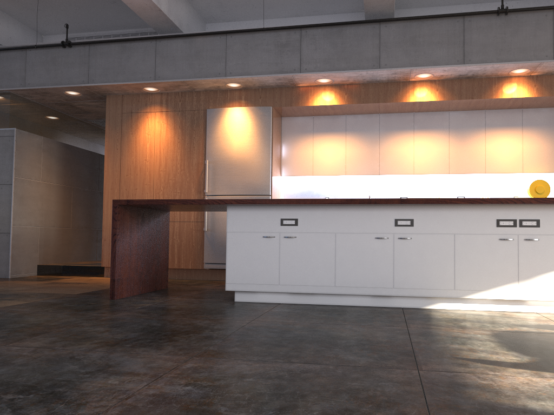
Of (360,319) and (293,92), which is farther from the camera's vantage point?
(293,92)

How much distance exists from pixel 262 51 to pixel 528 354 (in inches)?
197

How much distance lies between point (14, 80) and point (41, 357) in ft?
19.6

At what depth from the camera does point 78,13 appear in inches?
285

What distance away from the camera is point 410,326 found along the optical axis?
131 inches

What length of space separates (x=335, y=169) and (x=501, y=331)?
13.8 feet

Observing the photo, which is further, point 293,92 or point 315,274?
point 293,92

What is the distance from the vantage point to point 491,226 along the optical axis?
410 centimetres

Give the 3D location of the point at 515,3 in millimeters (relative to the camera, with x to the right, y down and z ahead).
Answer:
(3053, -3003, 6701)

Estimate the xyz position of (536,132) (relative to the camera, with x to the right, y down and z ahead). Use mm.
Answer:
(3284, -1171, 6570)

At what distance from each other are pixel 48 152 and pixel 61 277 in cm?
205

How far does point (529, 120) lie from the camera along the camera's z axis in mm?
6594

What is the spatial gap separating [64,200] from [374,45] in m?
5.51

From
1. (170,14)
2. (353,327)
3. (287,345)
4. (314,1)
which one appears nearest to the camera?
(287,345)

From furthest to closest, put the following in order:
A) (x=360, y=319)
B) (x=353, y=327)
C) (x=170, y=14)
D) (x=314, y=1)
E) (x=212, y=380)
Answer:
(x=314, y=1) > (x=170, y=14) > (x=360, y=319) > (x=353, y=327) > (x=212, y=380)

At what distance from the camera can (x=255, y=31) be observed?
6.17 meters

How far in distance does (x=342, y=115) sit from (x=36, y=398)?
19.5ft

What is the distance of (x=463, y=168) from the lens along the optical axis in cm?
672

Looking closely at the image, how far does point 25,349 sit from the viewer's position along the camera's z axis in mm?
2521

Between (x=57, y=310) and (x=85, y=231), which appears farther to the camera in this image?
(x=85, y=231)

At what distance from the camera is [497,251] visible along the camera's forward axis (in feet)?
13.4

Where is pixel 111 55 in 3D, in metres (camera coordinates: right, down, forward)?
(-2.58, -2.25, 6.63)

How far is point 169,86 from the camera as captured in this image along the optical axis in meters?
6.69
